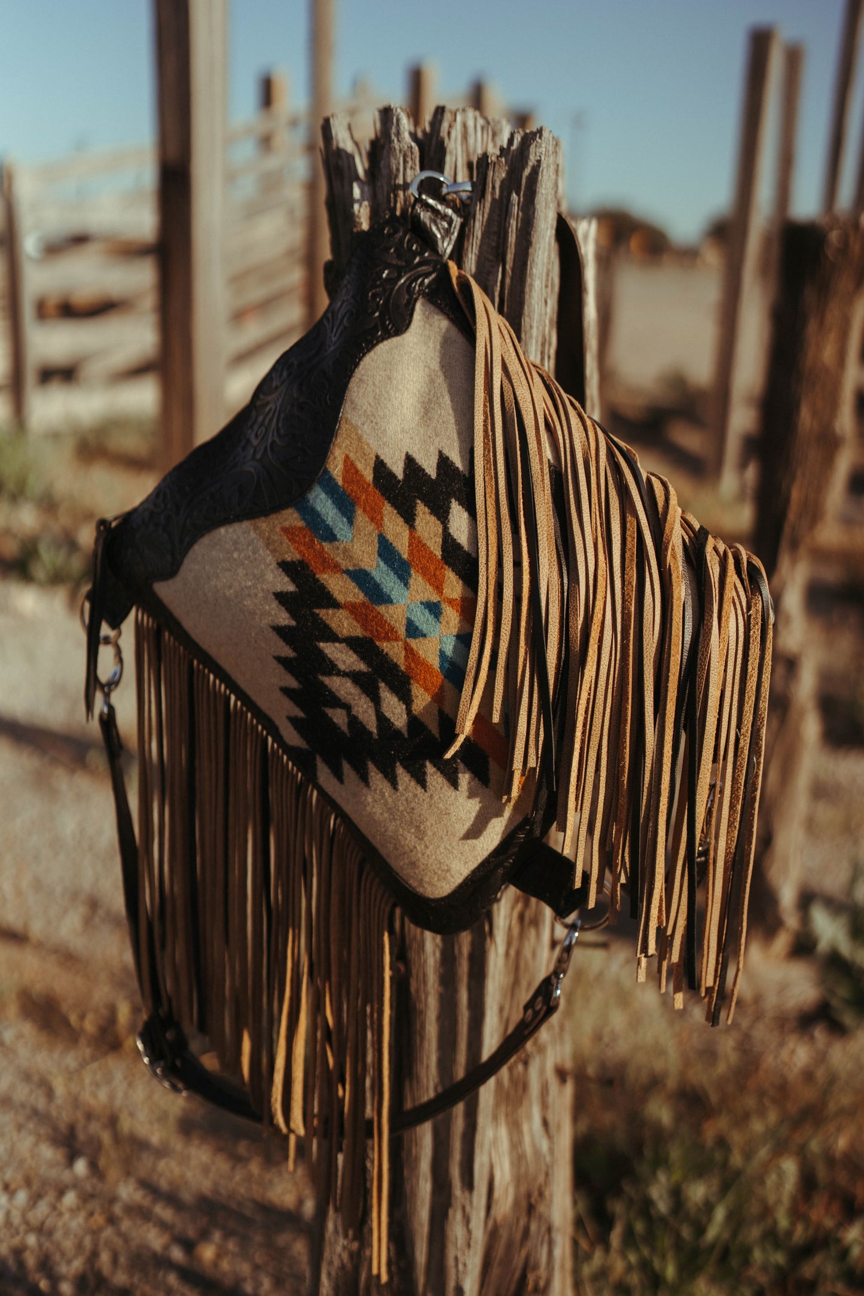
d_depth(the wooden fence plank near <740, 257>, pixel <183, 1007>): 293.3 cm.
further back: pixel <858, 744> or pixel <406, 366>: Pixel <858, 744>.
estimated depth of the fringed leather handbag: 83.2 cm.
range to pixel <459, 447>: 82.4 cm.
